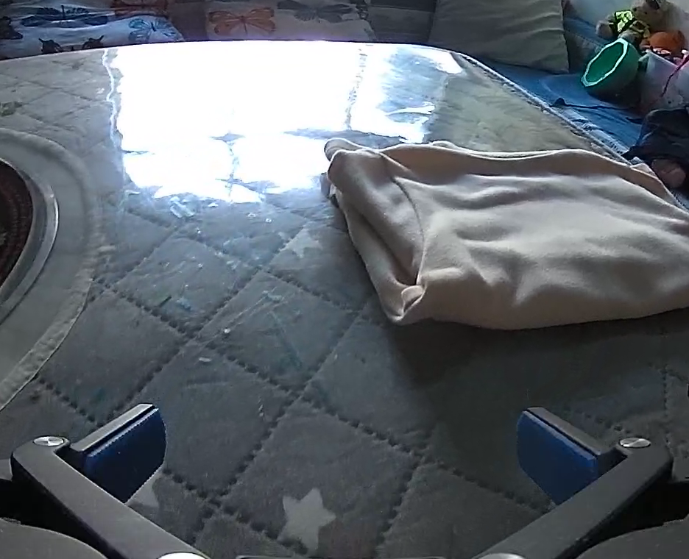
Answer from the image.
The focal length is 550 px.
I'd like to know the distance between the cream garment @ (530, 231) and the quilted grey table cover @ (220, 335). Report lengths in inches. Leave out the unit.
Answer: 7.0
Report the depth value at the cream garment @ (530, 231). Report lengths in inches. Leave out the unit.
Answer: 11.6
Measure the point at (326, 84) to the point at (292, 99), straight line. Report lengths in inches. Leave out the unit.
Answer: 2.3
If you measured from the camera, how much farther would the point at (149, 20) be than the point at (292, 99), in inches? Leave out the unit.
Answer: 41.6
